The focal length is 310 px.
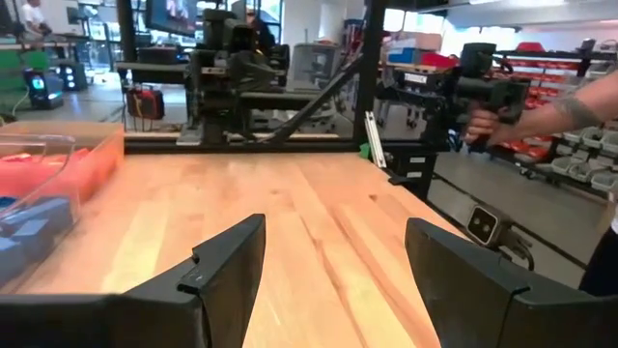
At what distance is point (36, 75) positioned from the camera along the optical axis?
12.352ft

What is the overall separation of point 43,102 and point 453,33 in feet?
17.927

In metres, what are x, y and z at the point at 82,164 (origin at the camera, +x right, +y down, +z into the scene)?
(-0.343, -0.019, 0.463)

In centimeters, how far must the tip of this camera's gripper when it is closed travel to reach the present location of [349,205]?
41.1

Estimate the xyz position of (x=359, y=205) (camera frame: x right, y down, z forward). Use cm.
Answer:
(7.9, 4.7, 51.9)

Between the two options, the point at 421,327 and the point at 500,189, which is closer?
the point at 421,327

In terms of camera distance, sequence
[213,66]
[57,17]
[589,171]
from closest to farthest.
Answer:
[213,66] < [589,171] < [57,17]

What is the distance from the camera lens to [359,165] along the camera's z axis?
70.2 centimetres

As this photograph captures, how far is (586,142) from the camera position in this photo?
234.8 cm

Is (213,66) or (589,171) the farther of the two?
(589,171)

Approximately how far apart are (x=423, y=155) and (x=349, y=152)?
21.3 cm

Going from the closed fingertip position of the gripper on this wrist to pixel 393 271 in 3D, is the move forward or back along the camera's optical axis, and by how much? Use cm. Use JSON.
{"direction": "forward", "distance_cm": 26.0}

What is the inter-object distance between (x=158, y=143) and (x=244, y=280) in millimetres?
702

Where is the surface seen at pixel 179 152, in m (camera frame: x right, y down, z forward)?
(-0.292, -0.055, 0.688)

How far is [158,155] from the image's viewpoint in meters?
0.665

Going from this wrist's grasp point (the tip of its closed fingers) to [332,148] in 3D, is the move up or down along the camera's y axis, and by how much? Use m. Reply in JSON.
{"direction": "up", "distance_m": 0.091}

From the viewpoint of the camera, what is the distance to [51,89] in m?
3.985

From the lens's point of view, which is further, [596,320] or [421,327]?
[421,327]

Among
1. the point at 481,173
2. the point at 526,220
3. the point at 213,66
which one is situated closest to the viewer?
the point at 213,66

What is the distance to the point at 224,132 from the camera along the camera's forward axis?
28.55 inches

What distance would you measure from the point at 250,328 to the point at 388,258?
0.625ft

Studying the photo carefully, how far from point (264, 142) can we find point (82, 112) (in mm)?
4019

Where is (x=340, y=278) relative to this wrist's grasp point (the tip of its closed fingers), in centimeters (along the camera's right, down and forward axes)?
(2.2, 9.5, 24.1)

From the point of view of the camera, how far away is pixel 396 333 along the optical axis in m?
0.288

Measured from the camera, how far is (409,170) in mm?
843

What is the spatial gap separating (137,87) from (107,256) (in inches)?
39.49

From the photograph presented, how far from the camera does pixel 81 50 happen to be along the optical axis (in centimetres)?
449.6
